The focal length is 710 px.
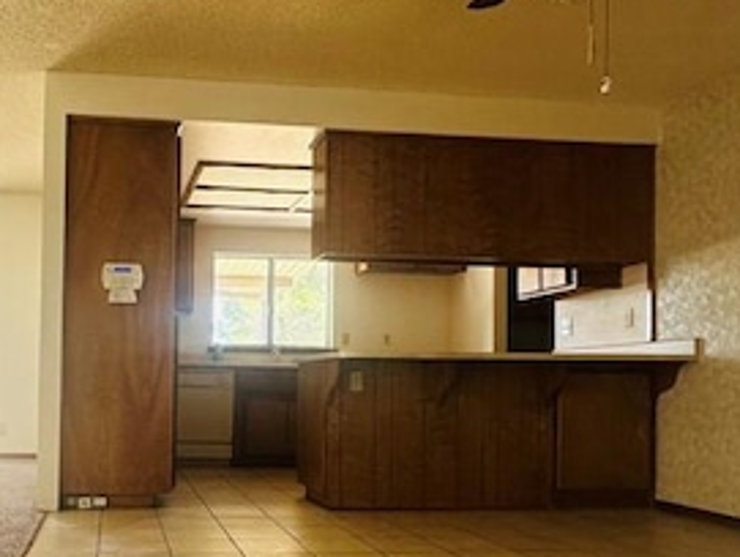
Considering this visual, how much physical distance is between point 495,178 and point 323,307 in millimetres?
3139

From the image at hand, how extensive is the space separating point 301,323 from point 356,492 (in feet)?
11.8

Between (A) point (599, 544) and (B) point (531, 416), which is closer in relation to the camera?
(A) point (599, 544)

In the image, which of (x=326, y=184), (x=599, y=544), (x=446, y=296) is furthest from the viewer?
(x=446, y=296)

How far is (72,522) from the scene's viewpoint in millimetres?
3403

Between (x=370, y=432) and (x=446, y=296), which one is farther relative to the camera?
(x=446, y=296)

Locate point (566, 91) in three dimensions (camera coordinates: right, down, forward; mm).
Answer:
(1079, -1081, 5006)

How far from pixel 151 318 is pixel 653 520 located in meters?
3.17

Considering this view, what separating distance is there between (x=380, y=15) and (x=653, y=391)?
9.64 feet

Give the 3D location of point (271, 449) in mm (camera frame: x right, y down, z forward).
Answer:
(-918, 1554, 6295)

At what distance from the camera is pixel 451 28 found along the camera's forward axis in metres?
3.97

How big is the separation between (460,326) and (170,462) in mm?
3999

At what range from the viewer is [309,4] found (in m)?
3.56

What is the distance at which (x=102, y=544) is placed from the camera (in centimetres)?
297

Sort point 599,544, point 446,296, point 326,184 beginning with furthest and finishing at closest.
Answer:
1. point 446,296
2. point 326,184
3. point 599,544

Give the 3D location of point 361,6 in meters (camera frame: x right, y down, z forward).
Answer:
(-0.10, -1.24, 3.64)

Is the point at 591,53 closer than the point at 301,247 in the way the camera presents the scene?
Yes

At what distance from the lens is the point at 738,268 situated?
4.68 metres

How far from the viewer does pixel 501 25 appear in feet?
13.1

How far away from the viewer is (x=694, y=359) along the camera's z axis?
4860mm

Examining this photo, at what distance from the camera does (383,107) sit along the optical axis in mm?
4749

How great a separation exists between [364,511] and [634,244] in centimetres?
249

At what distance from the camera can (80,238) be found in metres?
3.94
